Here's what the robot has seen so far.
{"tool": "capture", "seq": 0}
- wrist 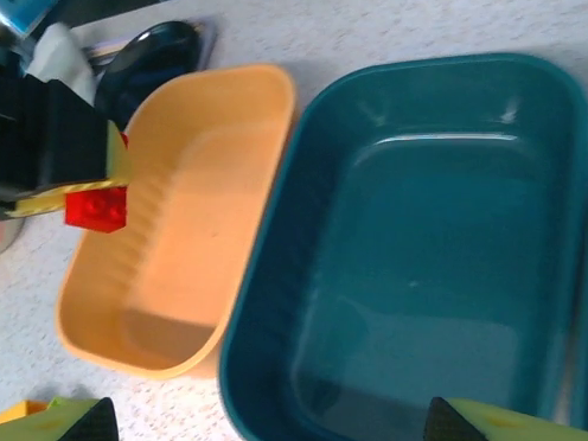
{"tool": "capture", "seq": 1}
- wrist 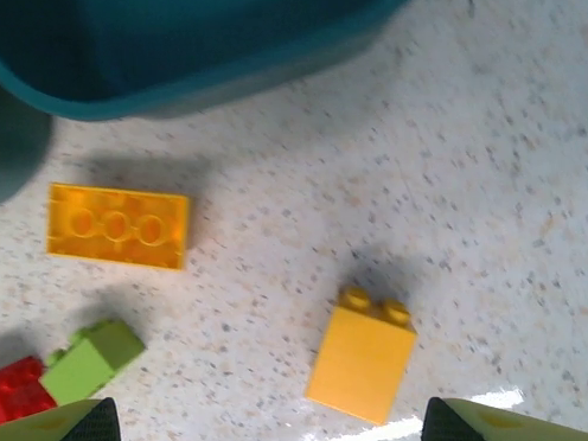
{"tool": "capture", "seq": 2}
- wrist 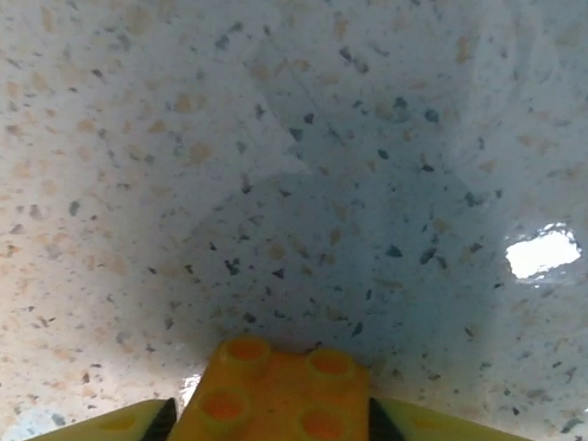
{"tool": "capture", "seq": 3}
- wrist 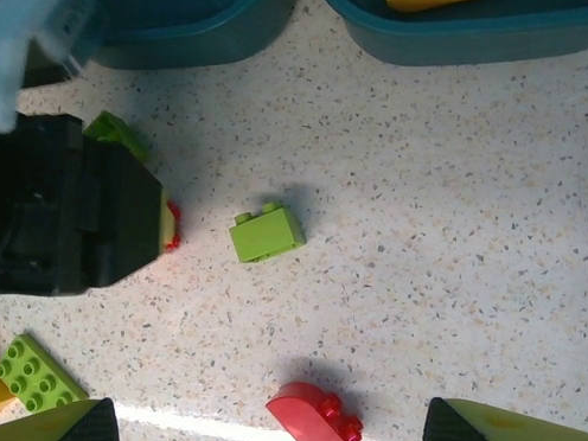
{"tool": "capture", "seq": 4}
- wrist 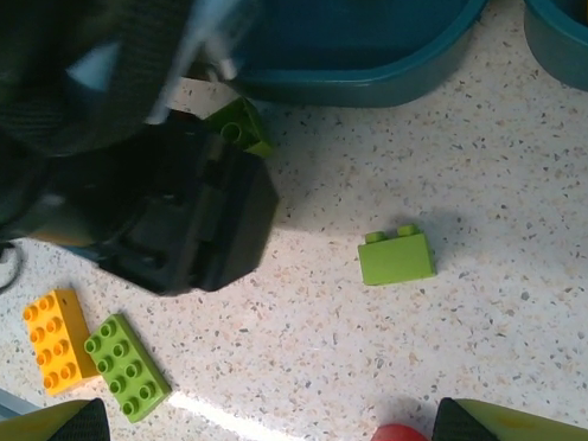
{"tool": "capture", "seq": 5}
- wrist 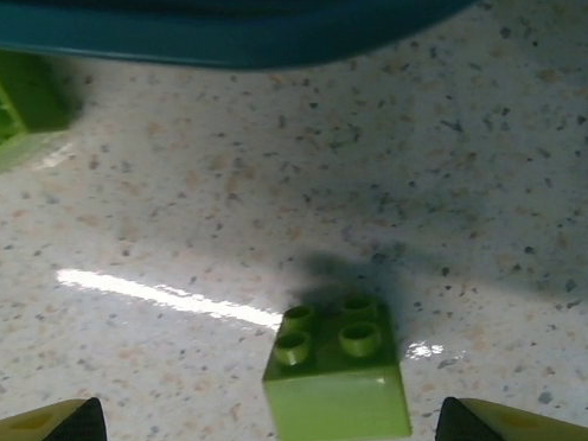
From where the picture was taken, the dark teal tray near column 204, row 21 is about 5.6cm away.
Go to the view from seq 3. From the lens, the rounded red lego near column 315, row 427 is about 22.4cm away.
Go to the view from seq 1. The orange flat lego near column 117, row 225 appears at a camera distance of 19.5cm.
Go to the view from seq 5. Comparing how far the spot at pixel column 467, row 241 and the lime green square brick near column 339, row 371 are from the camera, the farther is the spot at pixel column 467, row 241.
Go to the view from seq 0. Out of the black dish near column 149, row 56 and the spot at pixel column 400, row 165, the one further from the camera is the black dish near column 149, row 56.
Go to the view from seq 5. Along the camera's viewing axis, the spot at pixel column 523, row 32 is 11.1cm out.
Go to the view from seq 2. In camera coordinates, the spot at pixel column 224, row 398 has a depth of 7.6cm.
